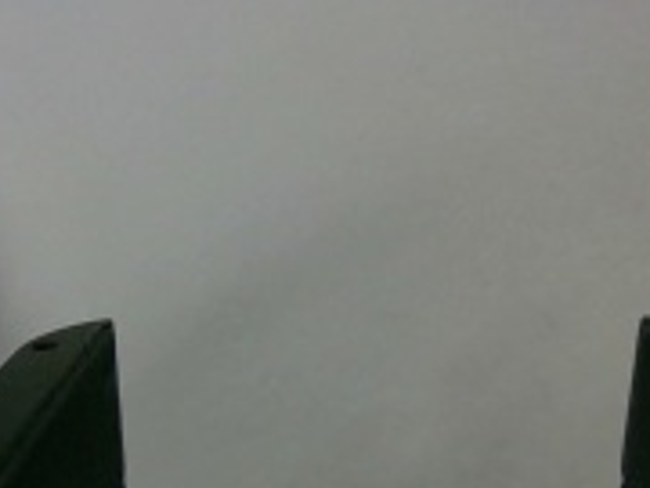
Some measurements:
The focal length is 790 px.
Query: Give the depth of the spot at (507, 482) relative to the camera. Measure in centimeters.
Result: 15.6 centimeters from the camera.
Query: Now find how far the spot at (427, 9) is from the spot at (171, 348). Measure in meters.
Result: Best guess: 0.129 meters.
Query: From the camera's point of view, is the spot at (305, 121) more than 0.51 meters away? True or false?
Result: false
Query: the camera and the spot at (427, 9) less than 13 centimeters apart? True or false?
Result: false
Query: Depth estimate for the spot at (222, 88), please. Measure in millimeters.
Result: That's 231 millimeters.
